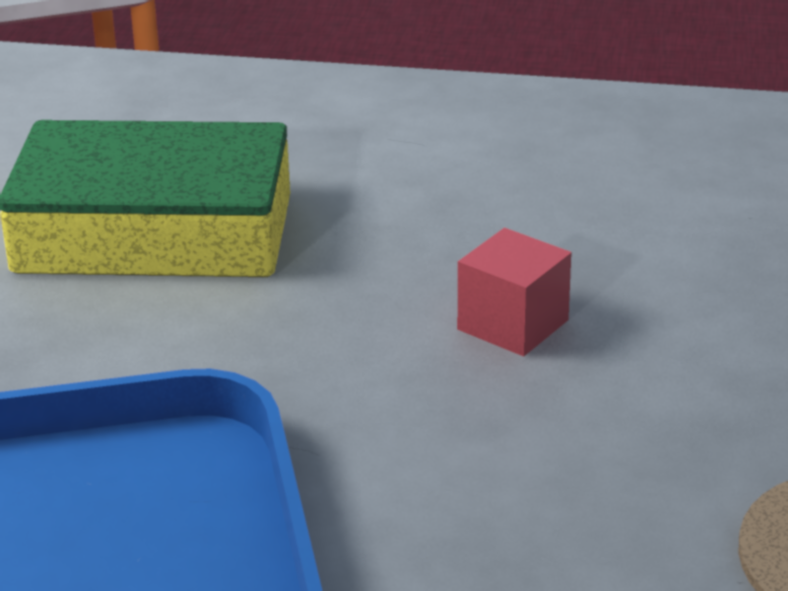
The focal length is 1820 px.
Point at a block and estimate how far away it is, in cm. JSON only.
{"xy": [513, 291], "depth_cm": 71.0}
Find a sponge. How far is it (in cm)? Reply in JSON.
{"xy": [147, 198], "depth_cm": 76.0}
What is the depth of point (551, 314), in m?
0.73
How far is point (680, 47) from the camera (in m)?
2.96
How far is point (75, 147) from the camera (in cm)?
79.9
